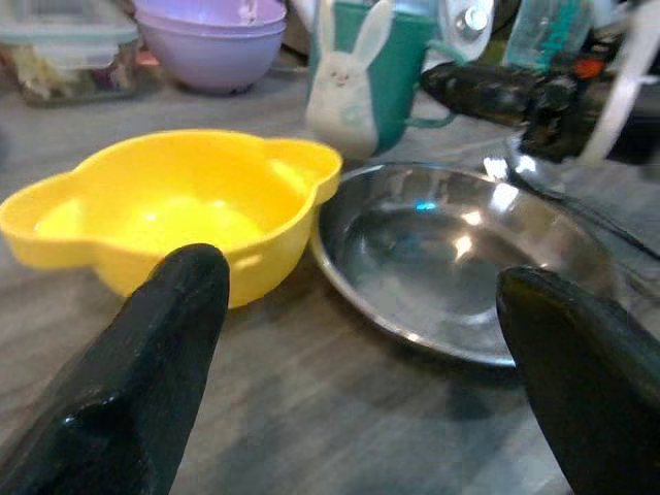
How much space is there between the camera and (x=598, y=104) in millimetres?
206

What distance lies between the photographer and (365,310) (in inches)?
6.70

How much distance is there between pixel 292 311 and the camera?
0.202m

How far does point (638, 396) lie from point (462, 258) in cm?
18.8

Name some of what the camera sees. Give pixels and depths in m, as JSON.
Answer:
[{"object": "yellow bowl", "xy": [176, 211], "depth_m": 0.224}]

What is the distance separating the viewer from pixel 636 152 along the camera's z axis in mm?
210

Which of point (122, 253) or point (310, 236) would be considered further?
point (310, 236)

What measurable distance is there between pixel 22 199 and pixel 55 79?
244mm

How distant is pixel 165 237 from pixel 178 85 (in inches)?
10.80

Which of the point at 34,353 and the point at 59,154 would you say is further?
the point at 59,154

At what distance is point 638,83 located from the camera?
20.2 centimetres

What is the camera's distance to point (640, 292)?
9.64 inches

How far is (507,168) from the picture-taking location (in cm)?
34.4

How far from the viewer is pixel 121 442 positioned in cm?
5.6

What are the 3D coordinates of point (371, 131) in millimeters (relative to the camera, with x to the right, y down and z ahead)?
(23, -75, 269)

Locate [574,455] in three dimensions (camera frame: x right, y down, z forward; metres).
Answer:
(0.042, 0.036, 0.073)

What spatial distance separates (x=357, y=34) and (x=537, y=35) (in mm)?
255

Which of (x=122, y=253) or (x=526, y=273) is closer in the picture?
(x=526, y=273)
